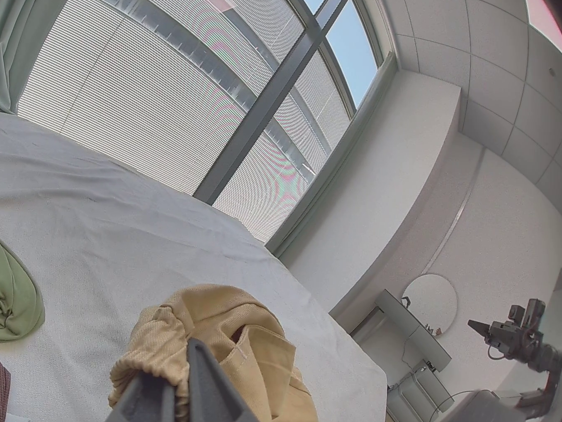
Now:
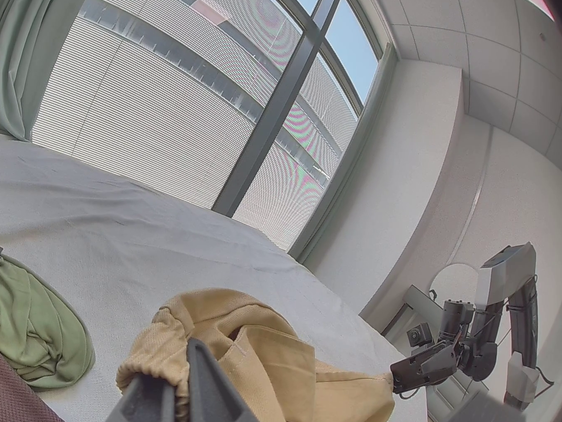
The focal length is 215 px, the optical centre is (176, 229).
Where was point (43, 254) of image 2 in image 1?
[10, 222]
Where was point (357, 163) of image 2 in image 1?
[343, 165]
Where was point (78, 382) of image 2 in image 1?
[25, 337]
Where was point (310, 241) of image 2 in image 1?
[288, 236]
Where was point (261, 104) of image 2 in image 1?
[256, 95]
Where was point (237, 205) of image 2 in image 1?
[218, 193]
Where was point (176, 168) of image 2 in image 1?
[160, 151]
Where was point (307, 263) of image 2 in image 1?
[283, 257]
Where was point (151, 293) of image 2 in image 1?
[110, 267]
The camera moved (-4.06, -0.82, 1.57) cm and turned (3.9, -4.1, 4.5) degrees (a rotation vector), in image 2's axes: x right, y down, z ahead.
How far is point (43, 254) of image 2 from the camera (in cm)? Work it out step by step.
Match in image 1: (10, 222)
Lens distortion: too large to triangulate
Estimated depth ≈ 29.0 cm
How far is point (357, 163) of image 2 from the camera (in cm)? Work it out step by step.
Match in image 1: (343, 165)
Lens distortion: too large to triangulate
Estimated depth ≈ 166.3 cm
